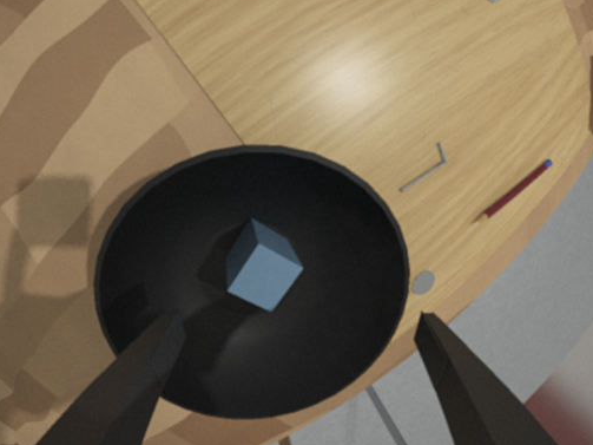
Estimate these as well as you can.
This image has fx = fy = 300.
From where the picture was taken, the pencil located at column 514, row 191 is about 0.223 metres away.
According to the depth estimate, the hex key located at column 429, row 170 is 0.199 metres from the camera.
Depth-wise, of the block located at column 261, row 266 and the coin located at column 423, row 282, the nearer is the block.
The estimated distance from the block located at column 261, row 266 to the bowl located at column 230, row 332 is 0.080 metres.
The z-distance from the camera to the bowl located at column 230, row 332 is 0.195 metres.
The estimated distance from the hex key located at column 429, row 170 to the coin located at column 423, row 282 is 0.092 metres.
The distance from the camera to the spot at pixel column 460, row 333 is 1.699 metres.
